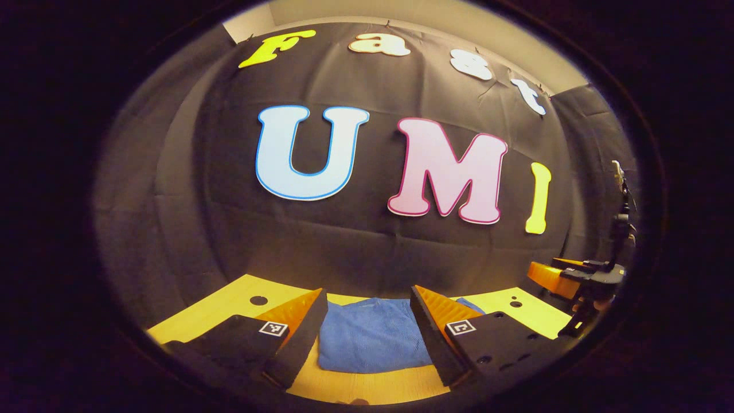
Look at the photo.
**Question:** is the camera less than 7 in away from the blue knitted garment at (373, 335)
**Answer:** no

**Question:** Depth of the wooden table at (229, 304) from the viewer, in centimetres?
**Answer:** 34.2 cm

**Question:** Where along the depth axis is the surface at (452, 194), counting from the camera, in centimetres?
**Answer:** 47.1 cm

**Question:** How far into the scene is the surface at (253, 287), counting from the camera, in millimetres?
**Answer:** 477 mm

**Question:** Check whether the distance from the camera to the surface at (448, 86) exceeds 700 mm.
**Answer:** no

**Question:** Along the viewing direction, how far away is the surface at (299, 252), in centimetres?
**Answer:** 50.6 cm

